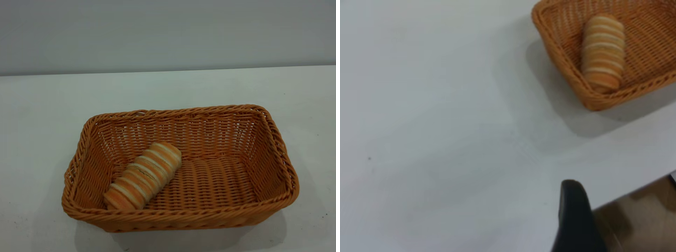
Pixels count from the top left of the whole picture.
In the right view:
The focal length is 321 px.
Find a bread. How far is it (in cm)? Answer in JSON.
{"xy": [603, 52], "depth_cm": 47.8}
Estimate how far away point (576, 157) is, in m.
0.440
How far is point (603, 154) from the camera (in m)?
0.438
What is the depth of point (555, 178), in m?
0.427
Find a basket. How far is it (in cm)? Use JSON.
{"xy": [550, 42], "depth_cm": 46.0}
